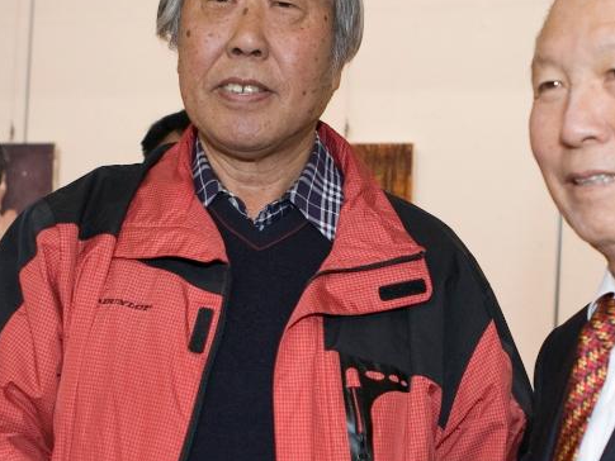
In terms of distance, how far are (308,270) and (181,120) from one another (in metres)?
1.70

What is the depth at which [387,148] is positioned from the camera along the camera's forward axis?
217 inches

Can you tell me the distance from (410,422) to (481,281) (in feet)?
1.01

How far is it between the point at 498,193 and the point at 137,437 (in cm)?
379

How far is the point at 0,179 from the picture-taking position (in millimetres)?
3737

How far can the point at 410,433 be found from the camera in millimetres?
1735

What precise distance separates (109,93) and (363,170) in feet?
13.8

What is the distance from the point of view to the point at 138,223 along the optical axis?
1.80 metres

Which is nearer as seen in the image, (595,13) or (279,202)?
(595,13)

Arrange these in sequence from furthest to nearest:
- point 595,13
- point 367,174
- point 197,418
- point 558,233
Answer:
1. point 558,233
2. point 367,174
3. point 197,418
4. point 595,13

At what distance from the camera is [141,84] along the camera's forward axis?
5.99 m

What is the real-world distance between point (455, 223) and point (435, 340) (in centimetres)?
361

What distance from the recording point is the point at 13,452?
1658mm

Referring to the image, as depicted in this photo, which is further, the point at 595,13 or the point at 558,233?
the point at 558,233

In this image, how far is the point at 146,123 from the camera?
5949 millimetres

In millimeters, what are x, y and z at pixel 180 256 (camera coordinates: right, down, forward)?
(-179, 38, 1758)

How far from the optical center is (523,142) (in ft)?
17.4

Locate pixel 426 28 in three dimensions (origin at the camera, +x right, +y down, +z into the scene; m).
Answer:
(0.52, -0.88, 5.52)

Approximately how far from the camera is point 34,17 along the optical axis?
6.26 metres

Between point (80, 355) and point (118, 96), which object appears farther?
point (118, 96)

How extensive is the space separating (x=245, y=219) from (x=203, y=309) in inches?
9.4

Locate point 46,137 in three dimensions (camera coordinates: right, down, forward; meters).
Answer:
(-1.27, -0.45, 6.15)

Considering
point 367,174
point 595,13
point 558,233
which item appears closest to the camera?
point 595,13
